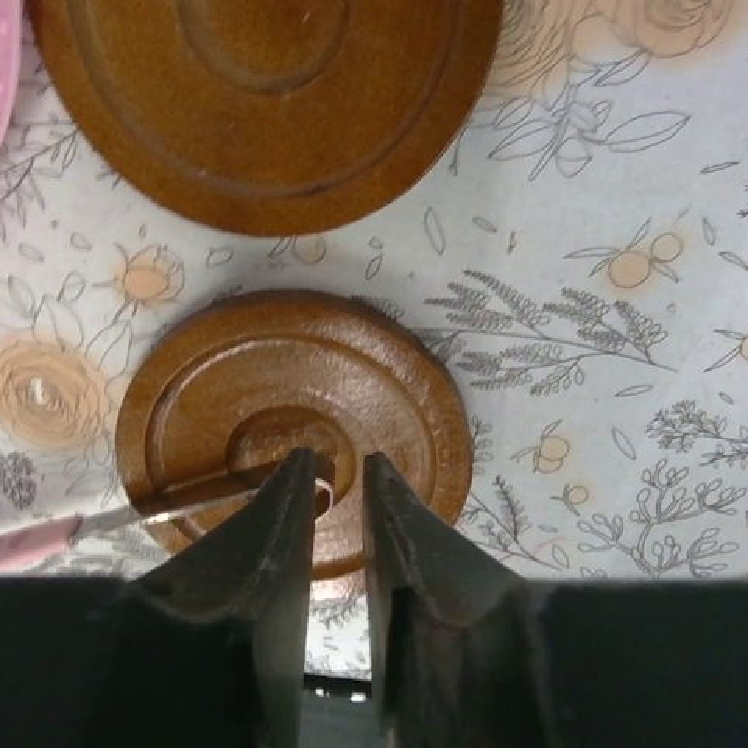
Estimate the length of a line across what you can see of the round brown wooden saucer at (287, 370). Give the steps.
Real size ≈ 10.5 cm
Edge pixels: (149, 357), (460, 508)
Apparent size = √((460 − 149)² + (508 − 357)²) = 346 px
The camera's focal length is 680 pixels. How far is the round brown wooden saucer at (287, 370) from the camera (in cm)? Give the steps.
Depth = focal length × real size ÷ apparent size = 680 × 10.5 ÷ 346 = 20.6 cm
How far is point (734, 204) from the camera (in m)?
0.177
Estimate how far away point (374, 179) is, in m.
0.169
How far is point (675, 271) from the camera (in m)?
0.186
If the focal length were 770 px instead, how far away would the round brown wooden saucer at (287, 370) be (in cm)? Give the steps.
Depth = focal length × real size ÷ apparent size = 770 × 10.5 ÷ 346 = 23.4 cm
